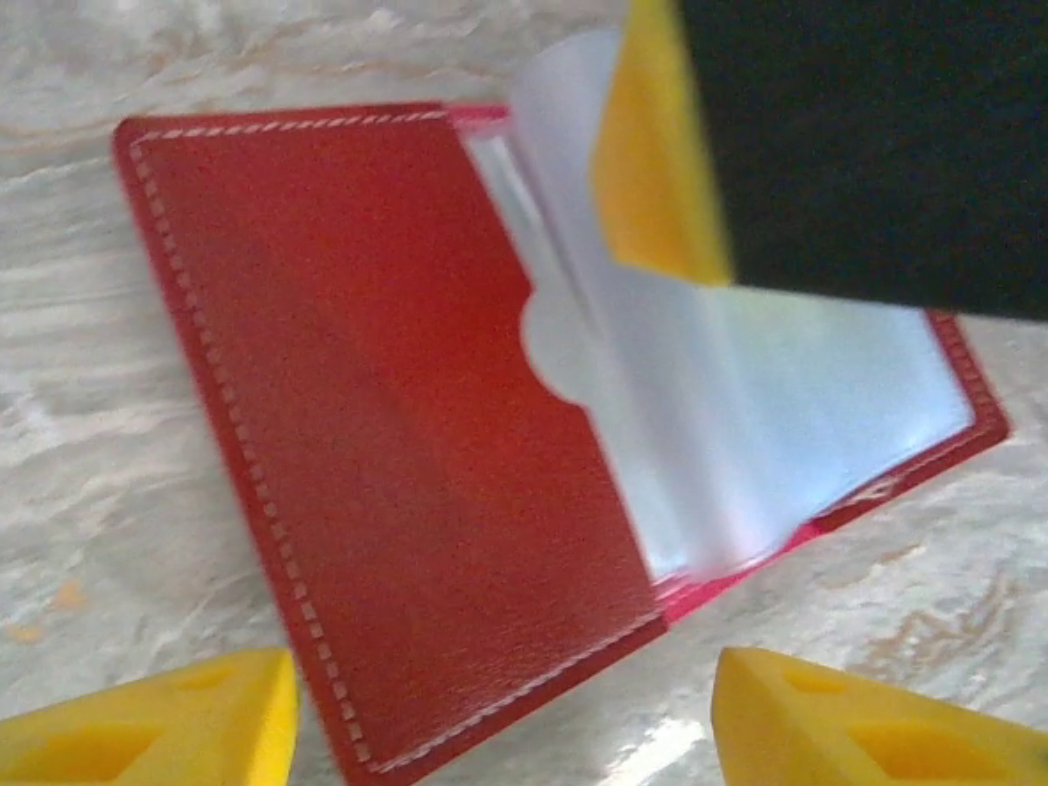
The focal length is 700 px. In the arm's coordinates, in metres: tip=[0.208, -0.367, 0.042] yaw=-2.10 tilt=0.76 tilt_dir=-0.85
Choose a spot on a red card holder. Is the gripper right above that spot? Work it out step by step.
Red card holder: at (441, 530)
Going straight down, the gripper lands at: (476, 677)
Gap right in the picture: about -0.006 m
Gap up in the picture: about 0.022 m
Picture right, in the arm's axes = (cos(yaw), sin(yaw)) = (cos(-2.10), sin(-2.10)) = (-0.505, -0.863)
Picture up, in the arm's axes = (-sin(yaw), cos(yaw)) = (0.863, -0.505)
Move = gap right * picture right + gap up * picture up = -0.006 * (-0.505, -0.863) + 0.022 * (0.863, -0.505) = (0.022, -0.006) m
Target = tip + move = (0.208, -0.367) + (0.022, -0.006) = (0.230, -0.373) m
Distance to move = sqrt(0.022^2 + (-0.006)^2) = 0.023 m
Lined up (within 0.02 m)? 0.023 >= 0.02, so no
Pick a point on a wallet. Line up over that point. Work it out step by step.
Wallet: at (508, 446)
Going straight down, the gripper lands at: (476, 677)
Gap right in the picture: about 0.005 m
Gap up in the picture: about 0.037 m
Picture right, in the arm's axes = (cos(yaw), sin(yaw)) = (cos(-2.10), sin(-2.10)) = (-0.505, -0.863)
Picture up, in the arm's axes = (-sin(yaw), cos(yaw)) = (0.863, -0.505)
Move = gap right * picture right + gap up * picture up = 0.005 * (-0.505, -0.863) + 0.037 * (0.863, -0.505) = (0.029, -0.023) m
Target = tip + move = (0.208, -0.367) + (0.029, -0.023) = (0.237, -0.390) m
Distance to move = sqrt(0.029^2 + (-0.023)^2) = 0.037 m
Lined up before moving (within 0.02 m)? 0.037 >= 0.02, so no
